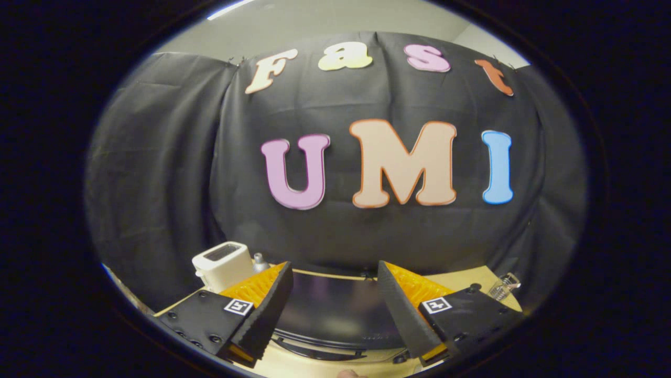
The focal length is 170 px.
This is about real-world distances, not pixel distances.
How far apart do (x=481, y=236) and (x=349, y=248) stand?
1.800 feet

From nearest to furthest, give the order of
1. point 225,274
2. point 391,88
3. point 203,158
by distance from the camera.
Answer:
point 225,274, point 391,88, point 203,158

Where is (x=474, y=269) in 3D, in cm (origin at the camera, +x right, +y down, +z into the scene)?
(58.4, 36.3, 50.4)

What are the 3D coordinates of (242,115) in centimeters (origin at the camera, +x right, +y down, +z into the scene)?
(-44.7, -42.6, 61.8)

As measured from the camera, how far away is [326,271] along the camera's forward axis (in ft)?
2.17

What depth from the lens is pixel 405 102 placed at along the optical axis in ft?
1.57

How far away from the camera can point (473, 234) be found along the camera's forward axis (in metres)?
0.51

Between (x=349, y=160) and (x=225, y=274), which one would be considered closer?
(x=225, y=274)

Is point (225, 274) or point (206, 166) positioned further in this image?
point (206, 166)

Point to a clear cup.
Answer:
[504,286]

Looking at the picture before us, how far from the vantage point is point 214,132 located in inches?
25.20

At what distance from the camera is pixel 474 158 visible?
1.519 feet

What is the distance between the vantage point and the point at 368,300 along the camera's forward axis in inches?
15.32

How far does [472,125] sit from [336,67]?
1.888 ft

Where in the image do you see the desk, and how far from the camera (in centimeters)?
(461, 281), 45.4 centimeters

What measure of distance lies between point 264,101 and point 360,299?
0.90m

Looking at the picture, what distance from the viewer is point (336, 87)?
514 mm

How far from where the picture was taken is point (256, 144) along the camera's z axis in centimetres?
62.5

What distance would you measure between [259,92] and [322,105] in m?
0.35

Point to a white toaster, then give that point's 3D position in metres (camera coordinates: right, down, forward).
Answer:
(223, 265), at (-0.343, 0.234, 0.379)
